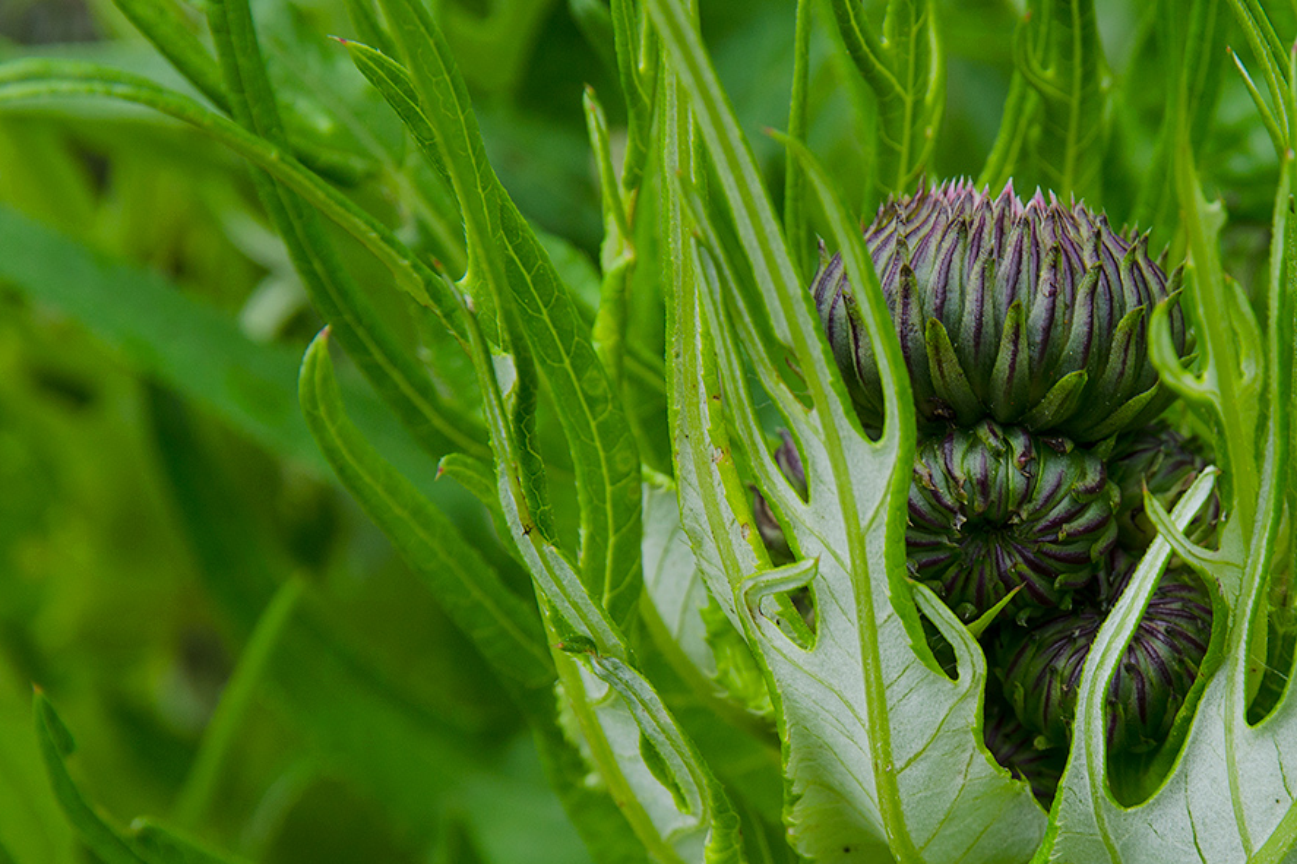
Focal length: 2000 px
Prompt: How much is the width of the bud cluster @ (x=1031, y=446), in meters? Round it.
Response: Around 0.03 m.

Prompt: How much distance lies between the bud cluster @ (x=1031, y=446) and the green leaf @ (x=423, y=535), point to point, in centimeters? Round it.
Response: Around 5 cm.

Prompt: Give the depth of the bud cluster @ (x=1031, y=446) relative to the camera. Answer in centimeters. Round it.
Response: Around 14 cm.

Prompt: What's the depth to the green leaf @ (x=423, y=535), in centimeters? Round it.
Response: Around 15 cm.

